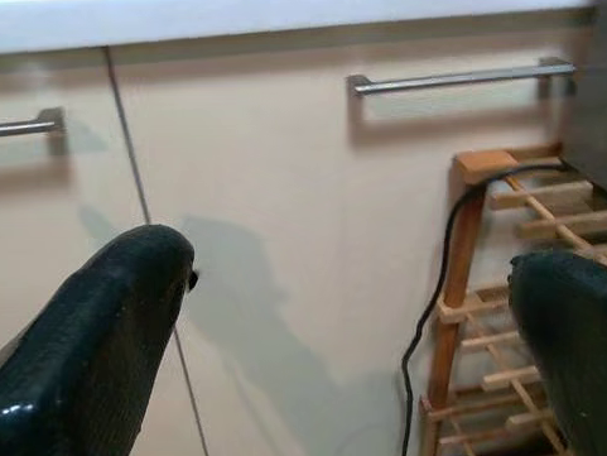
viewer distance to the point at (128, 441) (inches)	3.1
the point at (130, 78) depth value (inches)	15.1
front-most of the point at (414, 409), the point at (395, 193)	point at (395, 193)
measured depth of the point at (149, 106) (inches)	15.7
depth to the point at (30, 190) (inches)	16.3
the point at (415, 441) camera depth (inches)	29.6
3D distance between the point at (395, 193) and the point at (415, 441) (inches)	17.5
